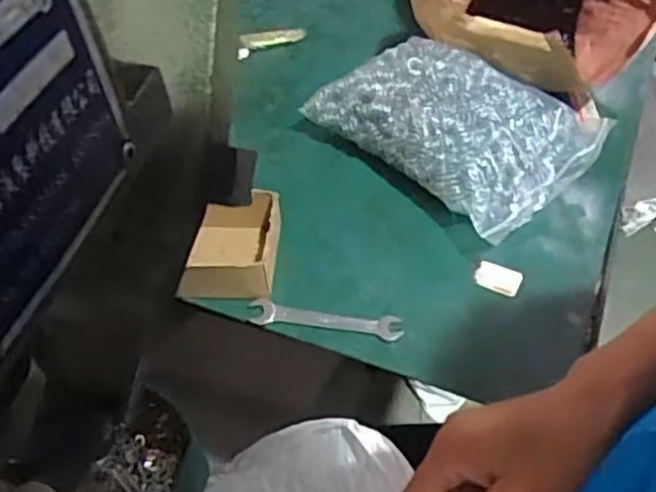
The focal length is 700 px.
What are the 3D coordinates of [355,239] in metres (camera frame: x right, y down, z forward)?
(0.028, -0.006, 0.694)

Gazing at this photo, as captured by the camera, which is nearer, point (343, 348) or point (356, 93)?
point (343, 348)

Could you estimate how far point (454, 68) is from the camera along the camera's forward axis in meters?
0.705

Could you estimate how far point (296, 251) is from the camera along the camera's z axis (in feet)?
2.213

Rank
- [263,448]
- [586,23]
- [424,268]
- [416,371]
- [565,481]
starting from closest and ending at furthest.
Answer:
[565,481] → [263,448] → [416,371] → [424,268] → [586,23]

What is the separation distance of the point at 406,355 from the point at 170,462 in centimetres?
22.2

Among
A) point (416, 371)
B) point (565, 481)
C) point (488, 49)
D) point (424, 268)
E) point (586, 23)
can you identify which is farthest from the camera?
point (586, 23)

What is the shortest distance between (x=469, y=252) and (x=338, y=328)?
15.2 cm

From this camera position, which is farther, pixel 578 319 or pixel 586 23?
pixel 586 23

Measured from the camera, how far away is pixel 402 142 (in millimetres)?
697

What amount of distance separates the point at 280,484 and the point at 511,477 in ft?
0.888

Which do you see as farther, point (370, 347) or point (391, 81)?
point (391, 81)

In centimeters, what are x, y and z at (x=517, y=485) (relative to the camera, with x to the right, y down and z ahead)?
(9.3, 11.7, 34.0)

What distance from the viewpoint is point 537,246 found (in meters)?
0.686

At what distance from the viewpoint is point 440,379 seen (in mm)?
598

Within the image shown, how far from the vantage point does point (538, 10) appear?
3.118ft

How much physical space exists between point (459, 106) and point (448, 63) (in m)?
0.056

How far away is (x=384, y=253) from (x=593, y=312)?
0.204m

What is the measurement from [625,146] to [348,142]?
0.321 m

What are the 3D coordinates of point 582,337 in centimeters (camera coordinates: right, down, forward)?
(22.6, 8.1, 61.5)

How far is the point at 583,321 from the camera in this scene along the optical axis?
62.7 cm

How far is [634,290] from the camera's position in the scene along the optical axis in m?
1.686

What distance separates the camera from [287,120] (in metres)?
0.806
